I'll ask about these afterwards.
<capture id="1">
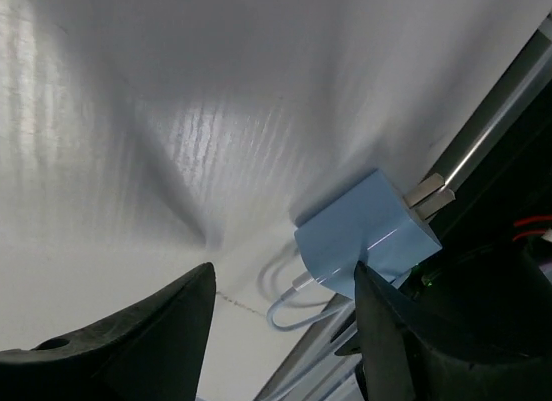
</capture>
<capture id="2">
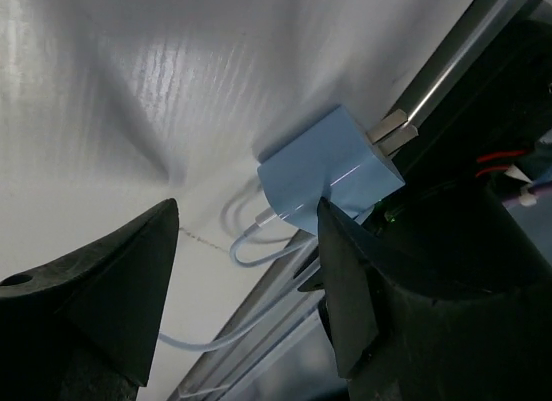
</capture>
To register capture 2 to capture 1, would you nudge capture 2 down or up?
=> down
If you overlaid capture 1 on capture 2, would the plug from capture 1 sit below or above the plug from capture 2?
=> below
